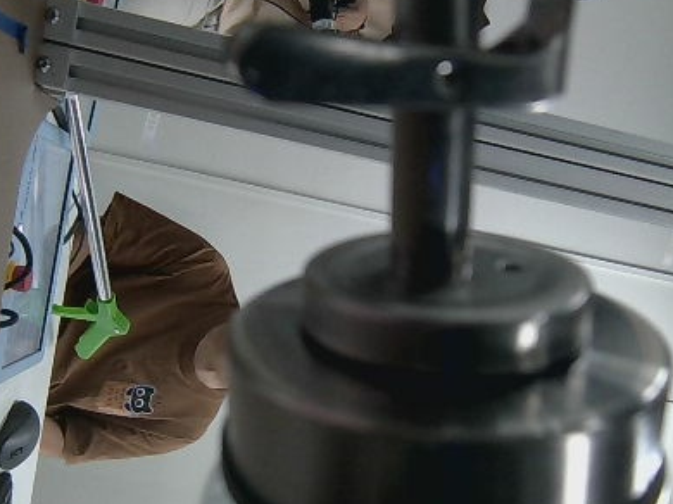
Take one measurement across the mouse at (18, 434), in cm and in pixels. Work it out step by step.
Actual size ≈ 8.8 cm
Opposite edges: (2, 466), (33, 408)
Size in pixels = √((33 - 2)² + (466 - 408)²) = 66 px
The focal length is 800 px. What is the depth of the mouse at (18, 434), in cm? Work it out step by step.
Depth = focal length · actual size / size in pixels = 800 · 8.8 / 66 = 106.7 cm
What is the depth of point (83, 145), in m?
0.950
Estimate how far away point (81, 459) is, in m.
1.641
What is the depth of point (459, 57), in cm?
18.1
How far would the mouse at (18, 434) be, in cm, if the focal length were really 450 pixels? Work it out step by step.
Depth = focal length · actual size / size in pixels = 450 · 8.8 / 66 = 60.0 cm
